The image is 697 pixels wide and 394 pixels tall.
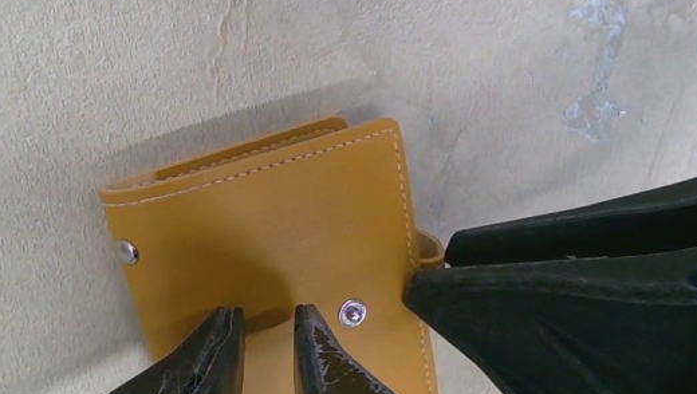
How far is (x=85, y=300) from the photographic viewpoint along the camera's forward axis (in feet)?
0.460

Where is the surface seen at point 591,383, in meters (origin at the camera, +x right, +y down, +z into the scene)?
(0.056, 0.043, 0.136)

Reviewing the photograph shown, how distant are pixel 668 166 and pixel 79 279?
253 mm

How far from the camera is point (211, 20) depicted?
0.472ft

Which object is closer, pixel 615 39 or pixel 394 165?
pixel 394 165

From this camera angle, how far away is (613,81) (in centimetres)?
23.7

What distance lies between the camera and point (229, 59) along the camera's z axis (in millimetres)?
149

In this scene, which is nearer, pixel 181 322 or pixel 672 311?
pixel 672 311

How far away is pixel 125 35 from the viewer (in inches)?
5.25

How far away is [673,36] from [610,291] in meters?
0.174

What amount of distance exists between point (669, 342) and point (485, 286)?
0.040 meters

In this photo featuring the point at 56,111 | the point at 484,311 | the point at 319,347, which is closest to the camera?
the point at 319,347

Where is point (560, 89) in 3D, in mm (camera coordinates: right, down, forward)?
(78, -40, 221)

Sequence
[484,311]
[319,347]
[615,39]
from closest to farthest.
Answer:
[319,347], [484,311], [615,39]

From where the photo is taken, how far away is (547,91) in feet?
0.715

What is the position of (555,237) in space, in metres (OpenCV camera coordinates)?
(0.056, 0.011, 0.163)

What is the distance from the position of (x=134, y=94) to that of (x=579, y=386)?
127 mm

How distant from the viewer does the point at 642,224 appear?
5.85 inches

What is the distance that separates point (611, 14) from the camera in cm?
22.8

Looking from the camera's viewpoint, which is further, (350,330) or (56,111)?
(350,330)

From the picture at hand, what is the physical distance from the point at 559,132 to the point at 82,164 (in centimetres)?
17.1

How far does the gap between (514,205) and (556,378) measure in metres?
0.089

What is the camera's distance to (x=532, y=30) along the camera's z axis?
0.207 metres
